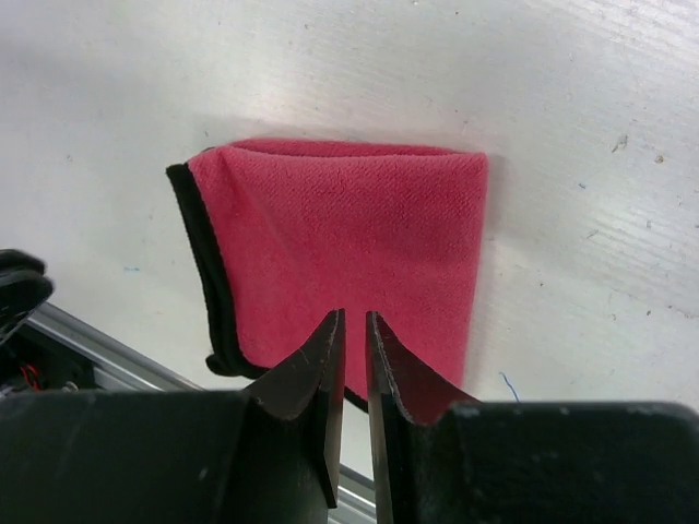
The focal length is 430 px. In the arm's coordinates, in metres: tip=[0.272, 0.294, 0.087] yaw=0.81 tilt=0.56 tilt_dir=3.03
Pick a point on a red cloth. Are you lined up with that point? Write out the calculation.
Red cloth: at (360, 228)
Where the gripper would land: (401, 256)
Error right in the image ≈ -0.019 m
Error up in the image ≈ 0.012 m
Image right, in the arm's axes = (cos(yaw), sin(yaw)) = (cos(0.81), sin(0.81)) = (0.689, 0.724)
Image up, in the arm's axes = (-sin(yaw), cos(yaw)) = (-0.724, 0.689)
Move = error right * image right + error up * image up = -0.019 * (0.689, 0.724) + 0.012 * (-0.724, 0.689) = (-0.022, -0.005) m
Goal = tip + move = (0.272, 0.294) + (-0.022, -0.005) = (0.250, 0.289) m
Distance to move = sqrt((-0.022)^2 + (-0.005)^2) = 0.023 m
Lined up (within 0.02 m)? 0.023 >= 0.02, so no
